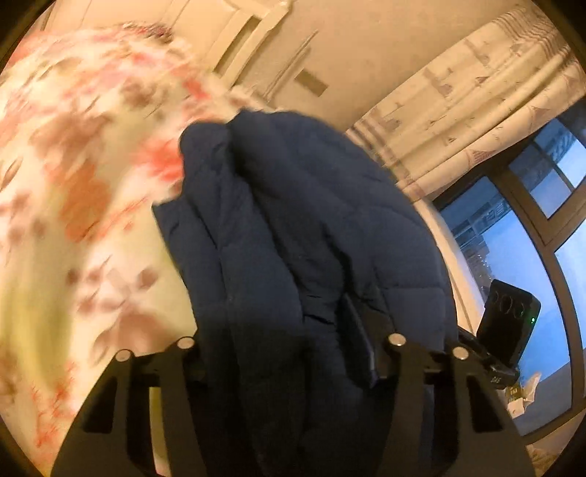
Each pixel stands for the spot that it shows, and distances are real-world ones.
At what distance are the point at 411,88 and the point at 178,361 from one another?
1.231 metres

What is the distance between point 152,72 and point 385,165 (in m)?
0.951

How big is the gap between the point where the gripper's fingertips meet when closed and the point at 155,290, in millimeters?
99

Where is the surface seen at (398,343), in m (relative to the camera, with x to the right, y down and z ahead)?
(0.041, 0.039, 0.075)

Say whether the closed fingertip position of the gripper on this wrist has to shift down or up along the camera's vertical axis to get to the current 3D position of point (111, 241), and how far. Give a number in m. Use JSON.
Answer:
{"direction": "up", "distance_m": 0.035}

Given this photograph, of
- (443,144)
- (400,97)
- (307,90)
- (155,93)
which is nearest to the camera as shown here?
(155,93)

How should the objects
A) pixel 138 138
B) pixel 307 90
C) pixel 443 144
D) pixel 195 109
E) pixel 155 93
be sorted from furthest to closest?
pixel 307 90 > pixel 443 144 > pixel 195 109 > pixel 155 93 > pixel 138 138

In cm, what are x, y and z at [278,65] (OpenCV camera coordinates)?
(-6.9, -87.0, 86.8)

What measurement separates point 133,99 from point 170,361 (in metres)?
0.264

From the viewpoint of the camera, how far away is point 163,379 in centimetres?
5.6

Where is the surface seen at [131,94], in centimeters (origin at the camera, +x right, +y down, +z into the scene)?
(-18.5, -16.9, 16.7)

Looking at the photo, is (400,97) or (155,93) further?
(400,97)

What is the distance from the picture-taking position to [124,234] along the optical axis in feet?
0.452

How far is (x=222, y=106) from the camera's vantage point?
1.160ft

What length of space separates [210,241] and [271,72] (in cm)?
113.6

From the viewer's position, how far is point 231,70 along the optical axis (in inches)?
32.10

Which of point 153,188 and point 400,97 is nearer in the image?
point 153,188

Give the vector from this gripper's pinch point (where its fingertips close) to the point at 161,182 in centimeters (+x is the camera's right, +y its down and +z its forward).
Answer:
(-12.4, -9.1, 5.4)

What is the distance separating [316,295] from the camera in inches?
4.64

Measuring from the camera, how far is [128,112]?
16.0cm

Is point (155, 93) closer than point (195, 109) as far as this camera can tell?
Yes

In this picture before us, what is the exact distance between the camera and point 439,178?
2.147 ft

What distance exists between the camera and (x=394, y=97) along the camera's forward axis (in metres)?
0.853

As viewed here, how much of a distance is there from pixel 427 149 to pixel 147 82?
97.1cm

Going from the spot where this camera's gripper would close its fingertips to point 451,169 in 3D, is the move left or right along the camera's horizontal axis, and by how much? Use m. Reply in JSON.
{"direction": "right", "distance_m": 0.552}

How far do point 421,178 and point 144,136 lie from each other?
0.812 m

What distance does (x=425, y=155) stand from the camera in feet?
2.565
